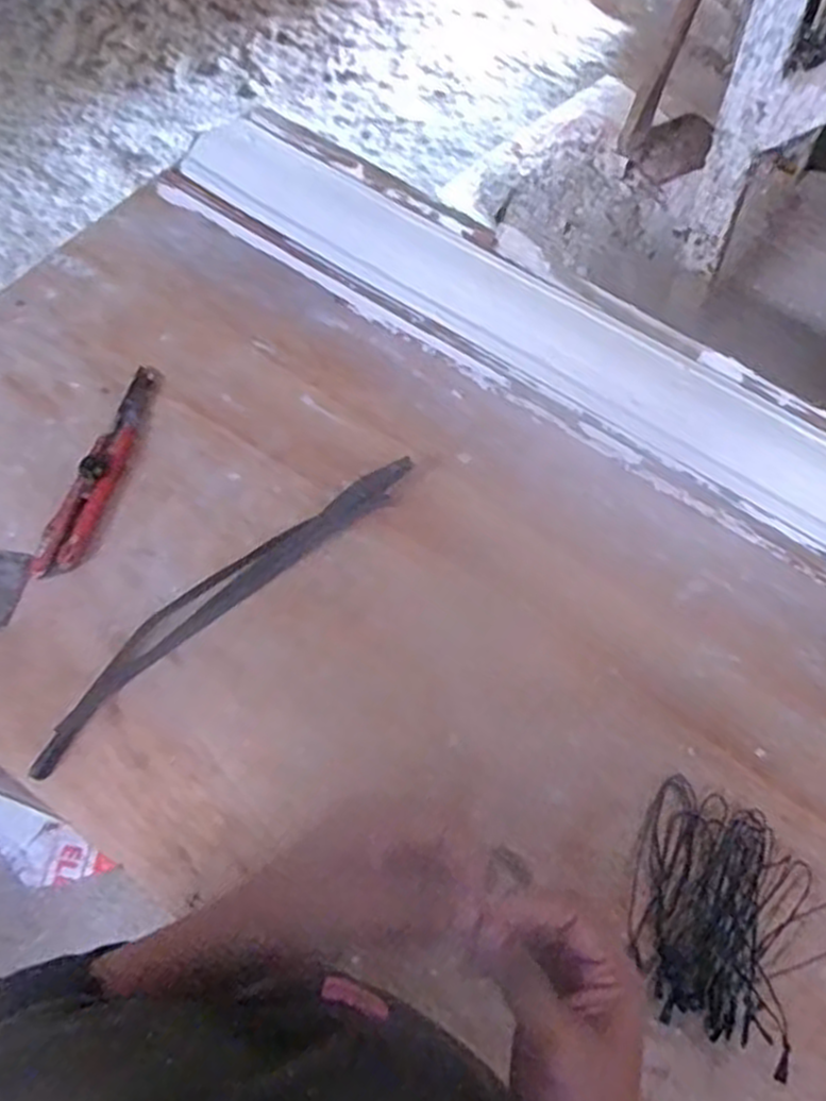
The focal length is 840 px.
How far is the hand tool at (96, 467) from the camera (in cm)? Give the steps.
Opposite edges: (149, 366), (52, 576)
True span across the view ≈ 18.0 cm
Apparent span = sqrt((149 - 52)^2 + (576 - 366)^2) = 231 px
Depth = focal length * true span / apparent span = 840 * 18.0 / 231 = 65.5 cm
